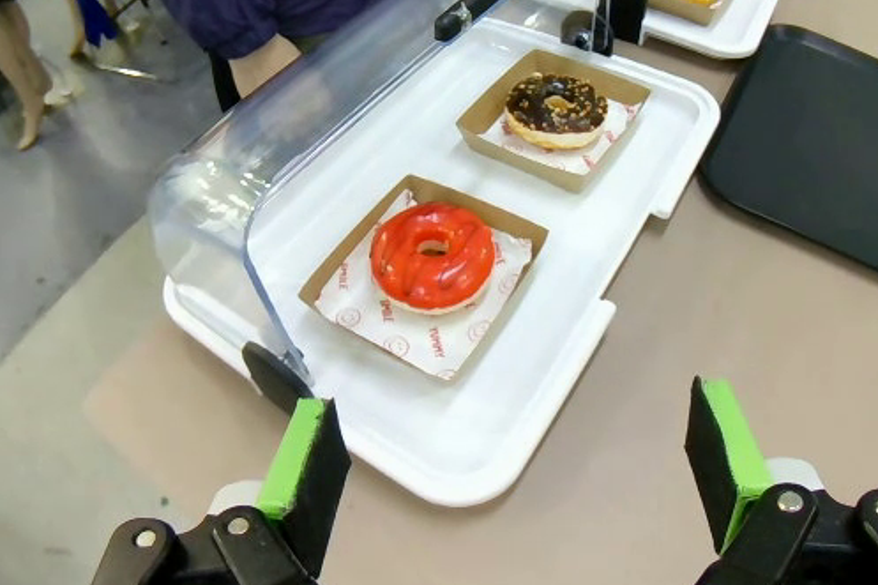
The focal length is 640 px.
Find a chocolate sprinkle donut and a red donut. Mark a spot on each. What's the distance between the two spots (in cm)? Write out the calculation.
Chocolate sprinkle donut: pixel (546, 103), depth ≈ 57.8 cm
Red donut: pixel (433, 253), depth ≈ 46.7 cm
Gap across the image ≈ 16.2 cm
Depth gap = 57.8 - 46.7 = 11.1 cm
Distance = sqrt(gap across the image^2 + depth gap^2) = sqrt(16.2^2 + 11.1^2) = 19.6 cm
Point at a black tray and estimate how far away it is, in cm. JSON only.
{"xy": [832, 140], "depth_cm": 58.3}
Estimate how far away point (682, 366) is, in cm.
43.1
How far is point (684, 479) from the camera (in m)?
0.375
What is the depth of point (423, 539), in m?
0.360
